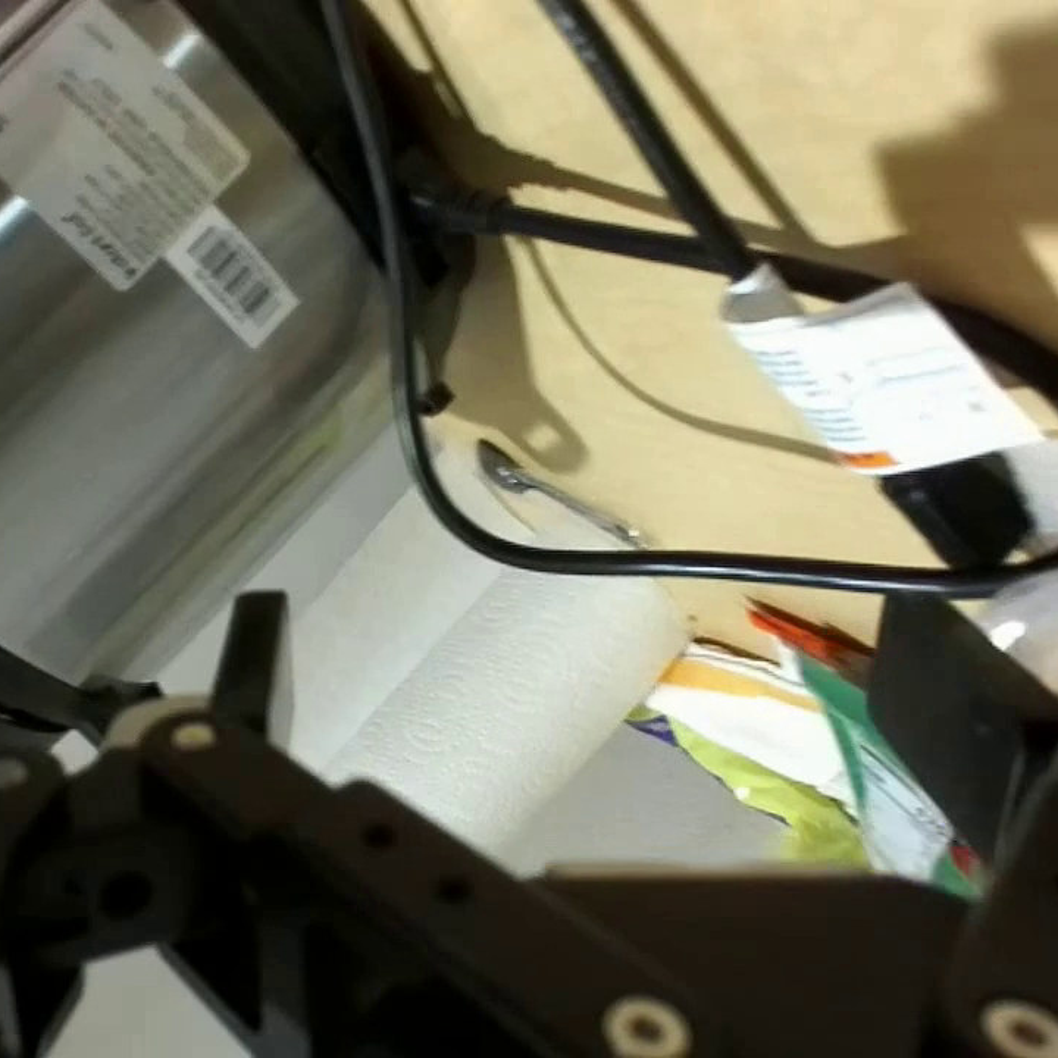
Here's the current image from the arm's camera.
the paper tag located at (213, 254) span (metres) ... 0.038
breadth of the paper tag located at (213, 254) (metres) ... 0.022
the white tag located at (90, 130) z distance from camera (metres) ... 0.289
